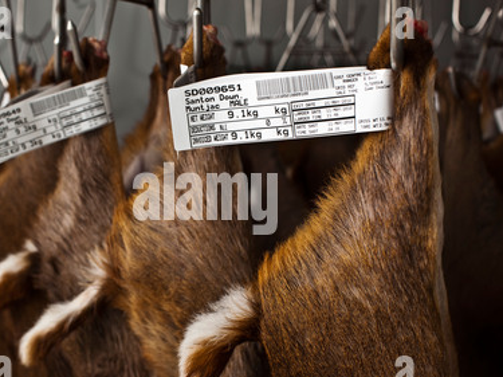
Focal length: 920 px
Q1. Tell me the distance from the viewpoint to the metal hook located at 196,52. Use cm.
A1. 87.3 centimeters, roughly.

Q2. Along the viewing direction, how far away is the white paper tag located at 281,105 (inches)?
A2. It's roughly 33.0 inches from the lens.

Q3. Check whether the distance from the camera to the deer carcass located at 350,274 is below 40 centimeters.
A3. No.

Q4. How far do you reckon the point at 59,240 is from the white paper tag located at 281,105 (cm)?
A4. Roughly 32.8 centimeters.

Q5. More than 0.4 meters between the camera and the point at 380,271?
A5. Yes.

